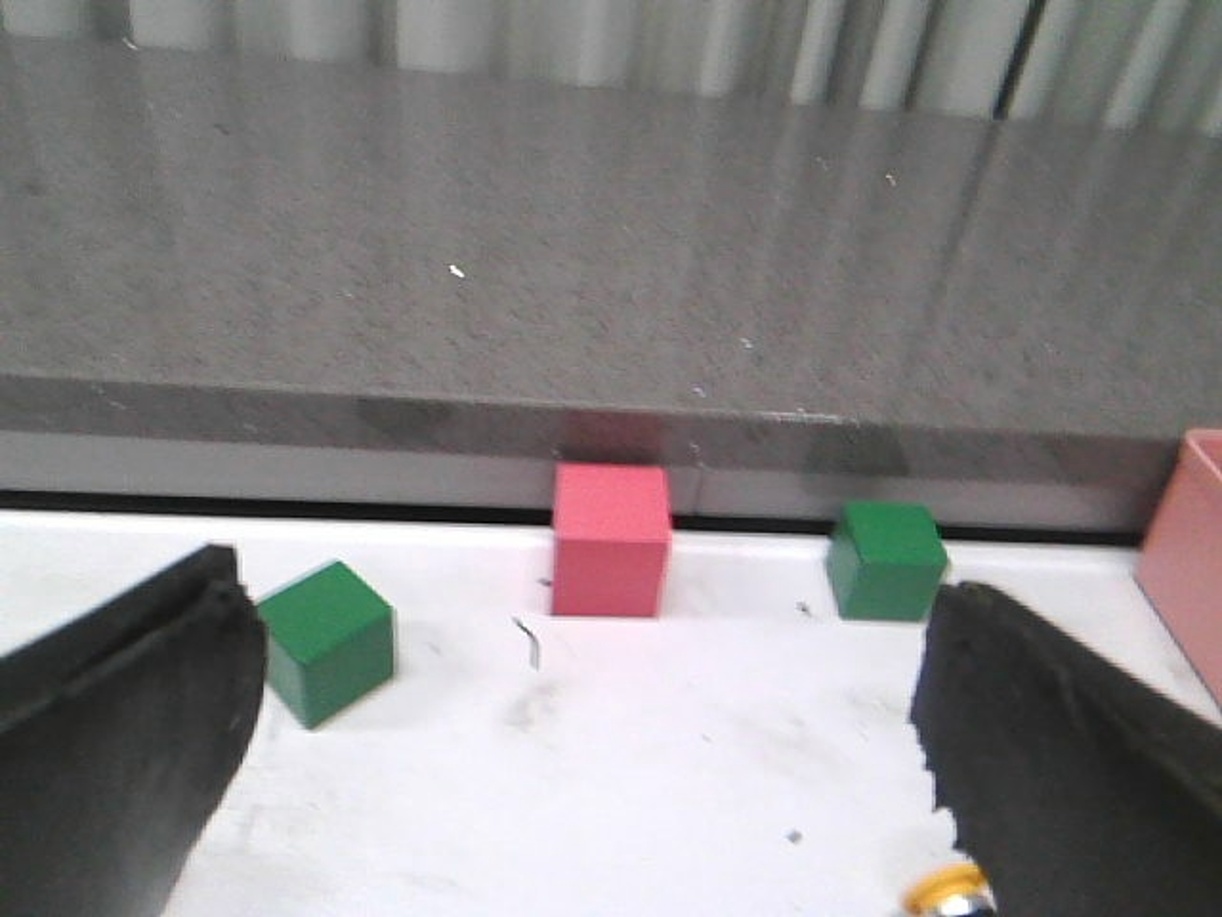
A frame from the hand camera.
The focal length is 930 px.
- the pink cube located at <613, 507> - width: 6 centimetres.
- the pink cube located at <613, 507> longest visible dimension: 8 centimetres.
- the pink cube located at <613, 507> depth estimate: 49 centimetres.
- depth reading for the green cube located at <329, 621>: 43 centimetres.
